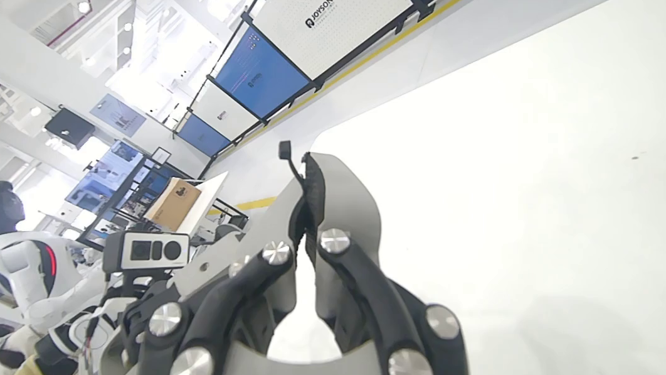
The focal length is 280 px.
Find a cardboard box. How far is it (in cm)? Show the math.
Pixel: (169, 210)
Opposite edges: (159, 225), (187, 182)
Apparent size = √((187 − 159)² + (225 − 182)²) = 51 px
Actual size ≈ 29.7 cm
Distance = focal length × actual size / apparent size = 280 × 29.7 / 51 = 163.1 cm
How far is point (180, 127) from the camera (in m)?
4.70
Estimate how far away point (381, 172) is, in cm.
44.4
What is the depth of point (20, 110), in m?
3.80
